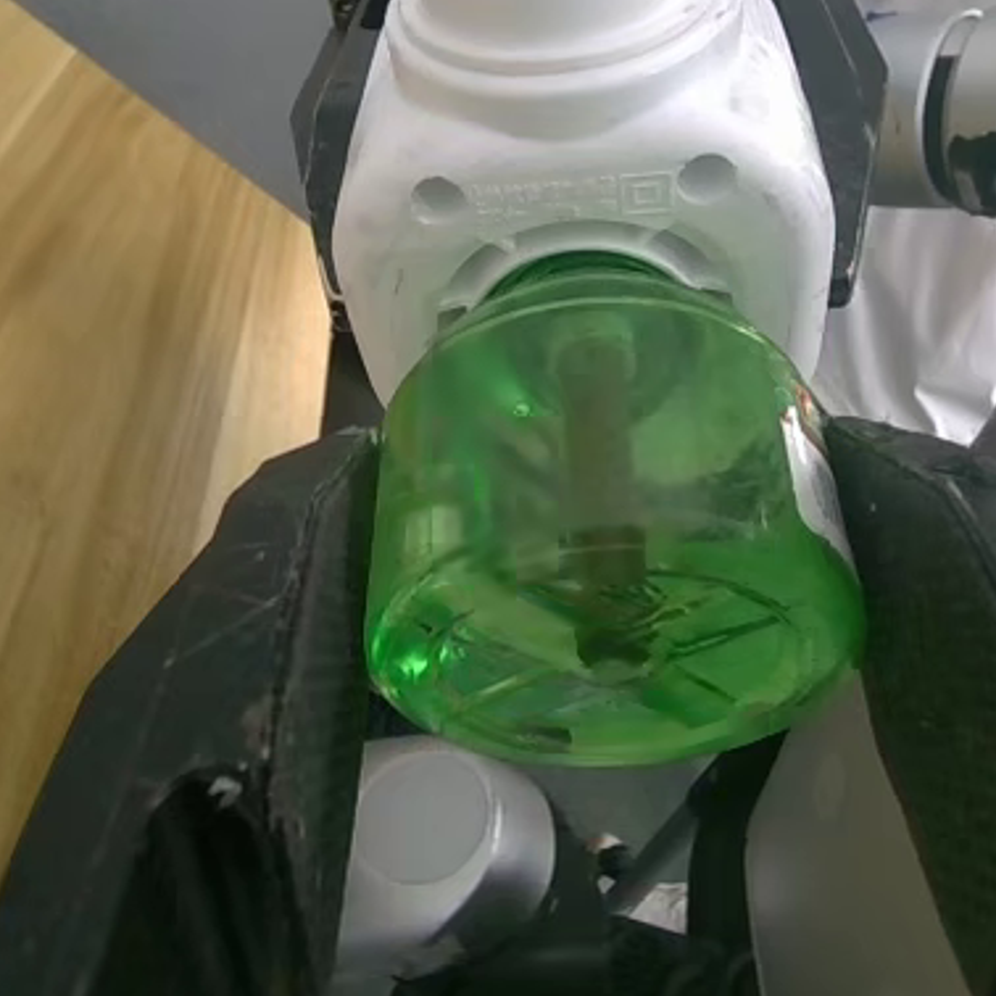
1. Could you tell me whether the green bottle at pixel (612,578) would fit into a gap 0.073 meters wide?
yes
2. Camera distance of the green bottle at pixel (612,578)? A rough figure will do.
0.08 meters
